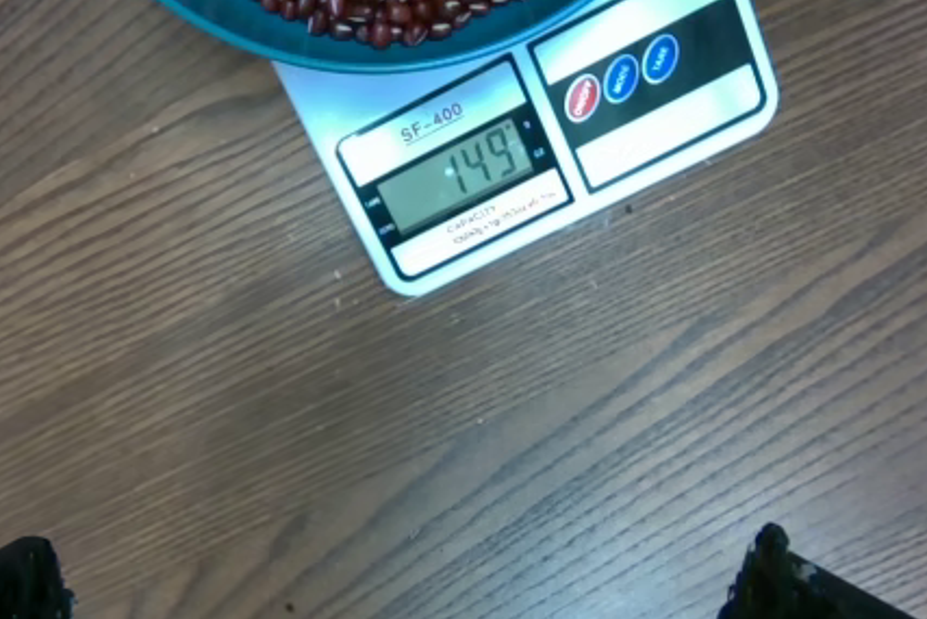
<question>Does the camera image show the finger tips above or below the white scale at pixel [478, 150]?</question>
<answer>below</answer>
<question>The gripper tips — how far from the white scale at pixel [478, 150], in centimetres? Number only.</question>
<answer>18.1</answer>
